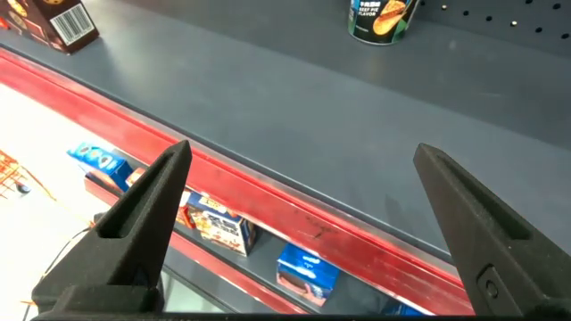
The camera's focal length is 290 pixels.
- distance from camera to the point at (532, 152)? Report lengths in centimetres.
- roughly 22.4cm
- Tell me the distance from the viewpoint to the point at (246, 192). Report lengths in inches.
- roughly 9.3in
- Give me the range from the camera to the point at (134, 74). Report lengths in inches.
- roughly 11.5in
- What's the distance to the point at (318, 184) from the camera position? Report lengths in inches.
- roughly 8.4in
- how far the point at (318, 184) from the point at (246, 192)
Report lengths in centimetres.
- roughly 6.0cm
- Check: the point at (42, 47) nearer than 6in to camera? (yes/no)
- no
